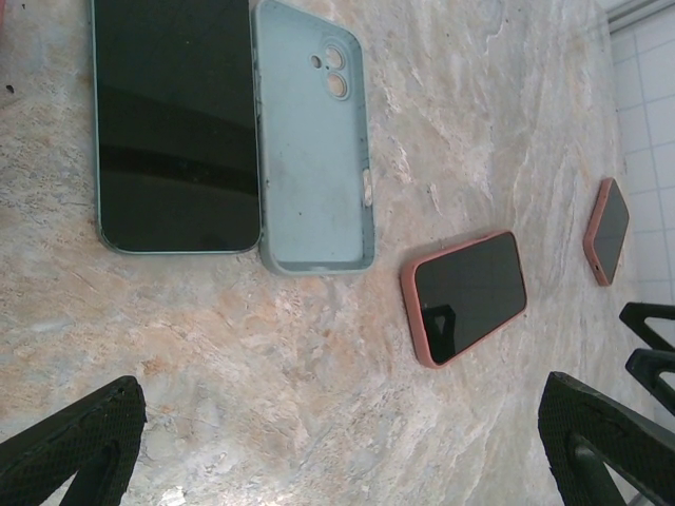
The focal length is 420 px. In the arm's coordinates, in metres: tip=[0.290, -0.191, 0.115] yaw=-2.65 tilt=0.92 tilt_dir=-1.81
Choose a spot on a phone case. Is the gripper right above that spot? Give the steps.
Phone case: at (312, 127)
Spot straight below the gripper: (174, 363)
Offset right in the picture ≈ 0.071 m
Offset up in the picture ≈ 0.128 m
Picture right, in the arm's axes = (cos(yaw), sin(yaw)) = (cos(-2.65), sin(-2.65)) = (-0.882, -0.472)
Picture up, in the arm's axes = (-sin(yaw), cos(yaw)) = (0.472, -0.882)
Move = offset right × picture right + offset up × picture up = 0.071 × (-0.882, -0.472) + 0.128 × (0.472, -0.882) = (-0.002, -0.146) m
New position = tip + move = (0.290, -0.191) + (-0.002, -0.146) = (0.288, -0.337) m
Distance to move = √((-0.002)² + (-0.146)²) = 0.146 m
Lined up (within 0.02 m)? 0.146 ≥ 0.02, so no
